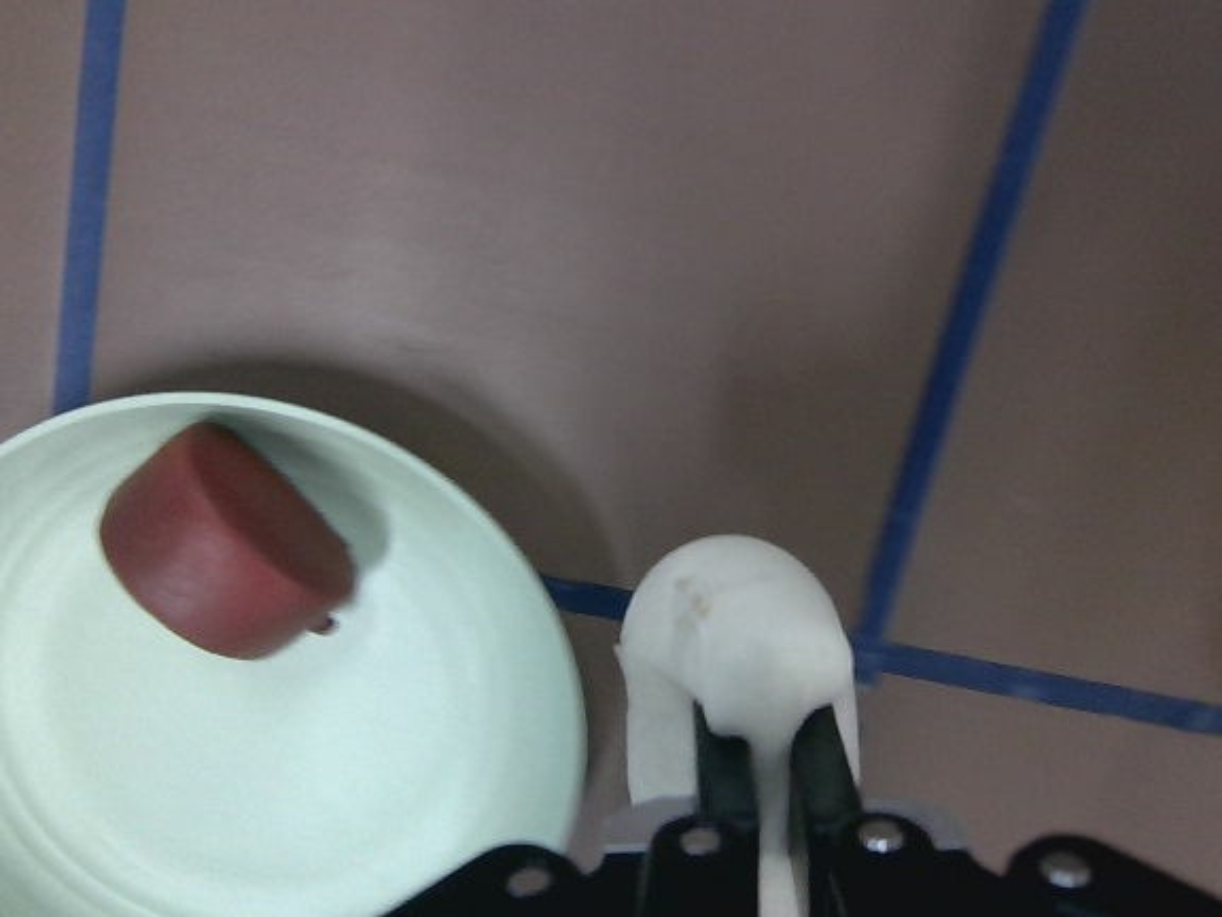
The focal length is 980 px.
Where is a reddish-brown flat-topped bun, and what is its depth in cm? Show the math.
Location: (215, 544)
Endpoints: (139, 467), (303, 631)
Size in the image = √((303 - 139)² + (631 - 467)²) = 232 px
Physical size ≈ 5.8 cm
Depth = focal length · physical size / size in the image = 980 · 5.8 / 232 = 24.5 cm
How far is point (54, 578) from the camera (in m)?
0.282
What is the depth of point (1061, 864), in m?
0.105
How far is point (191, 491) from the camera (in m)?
0.241
